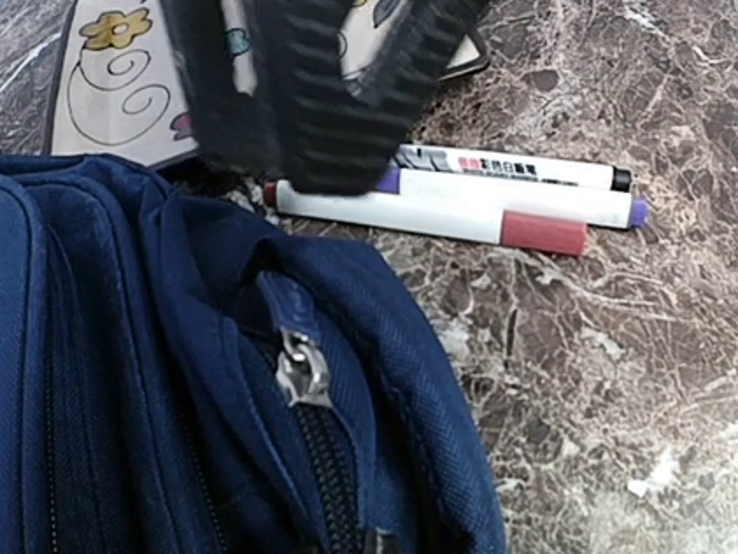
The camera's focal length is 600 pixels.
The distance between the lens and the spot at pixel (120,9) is 0.333 metres.
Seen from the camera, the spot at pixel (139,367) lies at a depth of 0.126 metres.
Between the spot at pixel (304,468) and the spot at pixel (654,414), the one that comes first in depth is the spot at pixel (304,468).
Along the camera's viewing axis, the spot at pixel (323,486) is 0.093 metres out.
